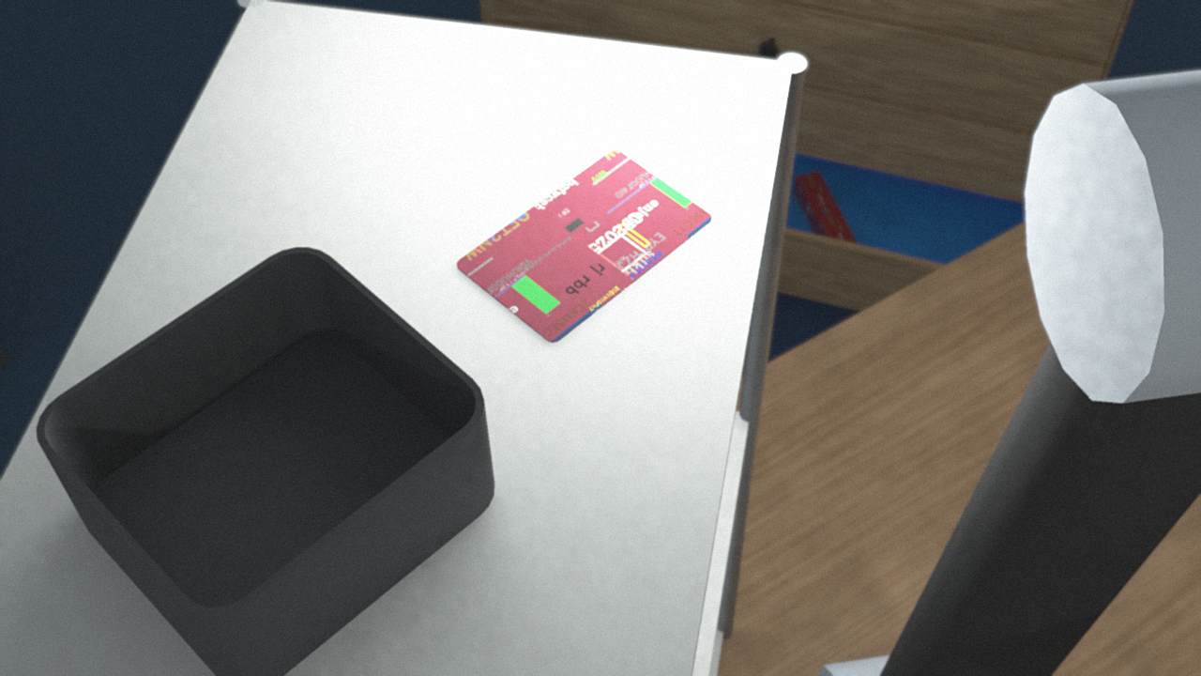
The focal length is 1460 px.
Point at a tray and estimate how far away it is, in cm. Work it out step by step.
Position in the image: (273, 460)
Endpoints: (171, 321), (389, 589)
Apparent span = √((389 - 171)² + (589 - 321)²) = 345 px
True span ≈ 11.1 cm
Distance = focal length · true span / apparent span = 1460 · 11.1 / 345 = 47.0 cm
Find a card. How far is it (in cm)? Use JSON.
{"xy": [584, 244], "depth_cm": 55.0}
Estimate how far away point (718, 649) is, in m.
1.004
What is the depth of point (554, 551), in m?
0.471
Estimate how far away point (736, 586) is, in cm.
96.2
